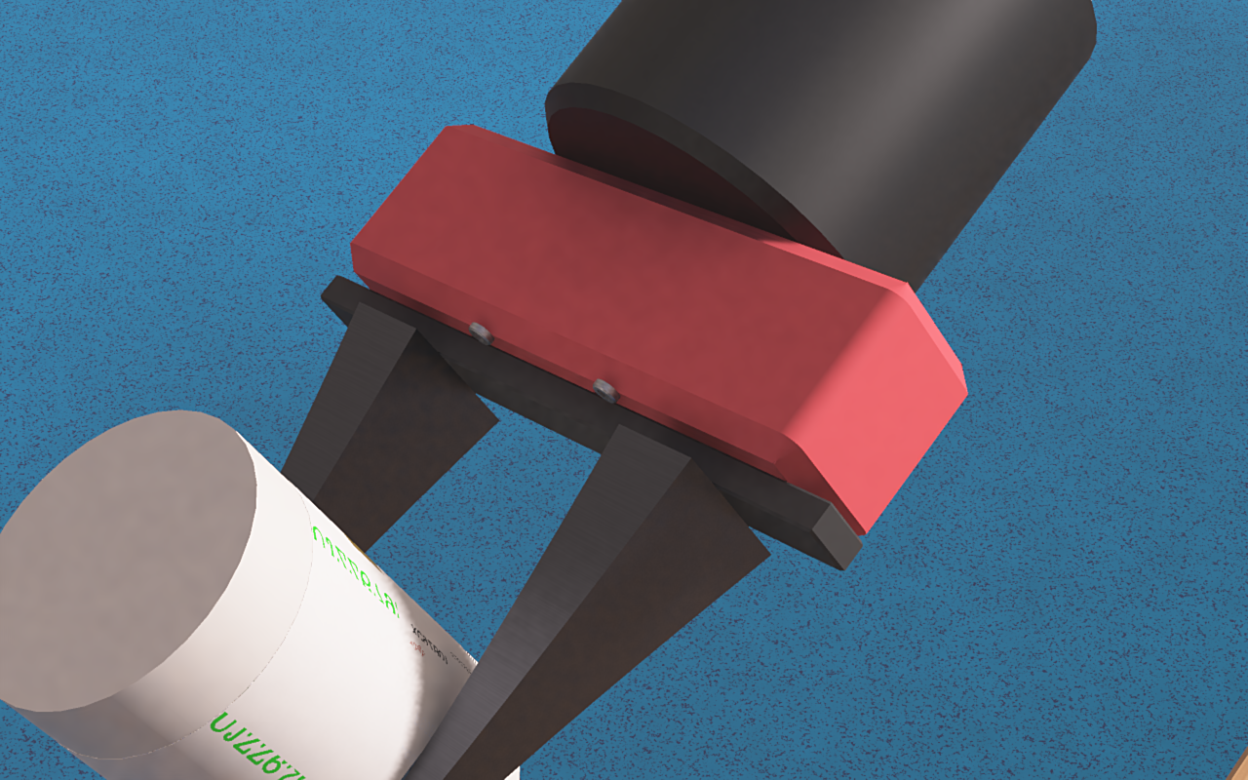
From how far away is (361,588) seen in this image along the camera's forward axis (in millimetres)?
394

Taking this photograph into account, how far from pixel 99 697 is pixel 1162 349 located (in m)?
2.340

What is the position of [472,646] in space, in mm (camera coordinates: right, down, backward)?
(-133, 226, -2196)

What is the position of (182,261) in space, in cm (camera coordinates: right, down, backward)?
(-46.8, -13.6, -265.3)

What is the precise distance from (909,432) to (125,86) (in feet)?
8.652

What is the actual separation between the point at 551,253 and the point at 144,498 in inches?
3.57

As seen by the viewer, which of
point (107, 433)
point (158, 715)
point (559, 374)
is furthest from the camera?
point (559, 374)

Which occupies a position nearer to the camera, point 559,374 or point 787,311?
point 787,311

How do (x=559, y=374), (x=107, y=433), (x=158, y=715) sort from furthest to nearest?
(x=559, y=374)
(x=107, y=433)
(x=158, y=715)

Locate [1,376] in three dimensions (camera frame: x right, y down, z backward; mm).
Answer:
(-616, -13, -2475)

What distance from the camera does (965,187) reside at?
0.435 meters

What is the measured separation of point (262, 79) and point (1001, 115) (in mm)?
2601

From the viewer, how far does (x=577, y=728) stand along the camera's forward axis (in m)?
2.121

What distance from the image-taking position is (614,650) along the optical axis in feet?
1.327

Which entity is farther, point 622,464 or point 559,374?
point 559,374

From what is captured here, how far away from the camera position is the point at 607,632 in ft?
1.318

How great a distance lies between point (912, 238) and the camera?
1.405ft

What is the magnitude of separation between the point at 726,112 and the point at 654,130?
0.50 inches

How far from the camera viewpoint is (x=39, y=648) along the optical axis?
378mm

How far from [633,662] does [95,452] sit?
9.3 cm

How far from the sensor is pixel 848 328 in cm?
39.5

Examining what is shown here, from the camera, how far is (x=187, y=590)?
369 mm
